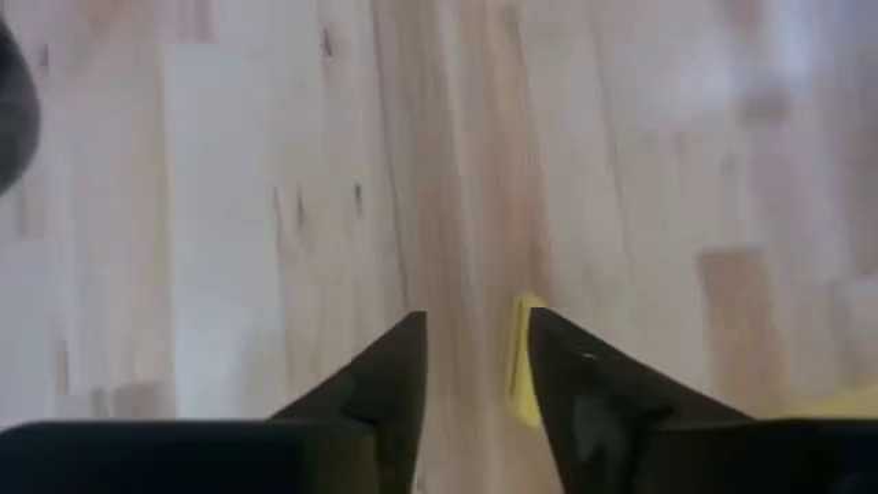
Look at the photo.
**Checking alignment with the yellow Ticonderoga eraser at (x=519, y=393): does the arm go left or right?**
right

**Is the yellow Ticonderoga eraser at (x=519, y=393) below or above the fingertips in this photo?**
below

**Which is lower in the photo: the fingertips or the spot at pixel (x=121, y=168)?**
the fingertips

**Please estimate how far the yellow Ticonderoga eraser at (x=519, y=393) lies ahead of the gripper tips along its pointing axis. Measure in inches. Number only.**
3.2

